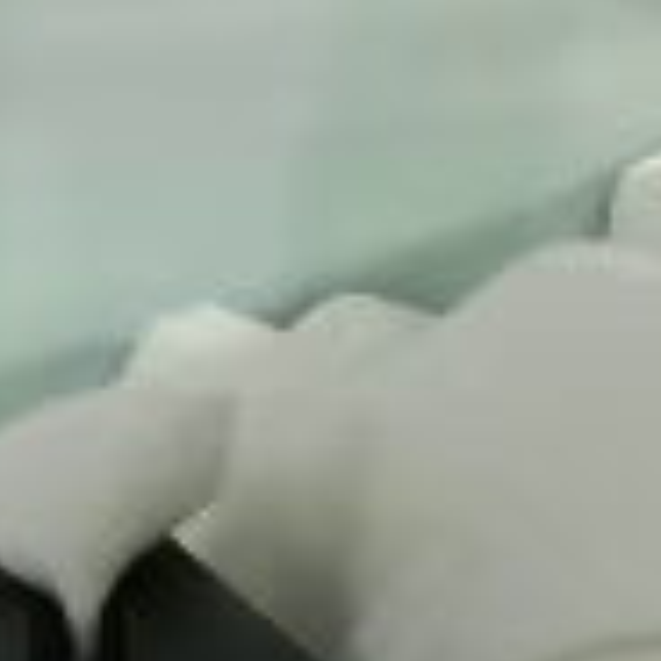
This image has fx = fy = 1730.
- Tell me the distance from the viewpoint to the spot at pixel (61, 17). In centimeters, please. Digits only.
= 18.0
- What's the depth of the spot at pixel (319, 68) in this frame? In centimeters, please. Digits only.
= 20.3
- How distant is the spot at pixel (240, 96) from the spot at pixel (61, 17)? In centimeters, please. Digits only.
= 2.7
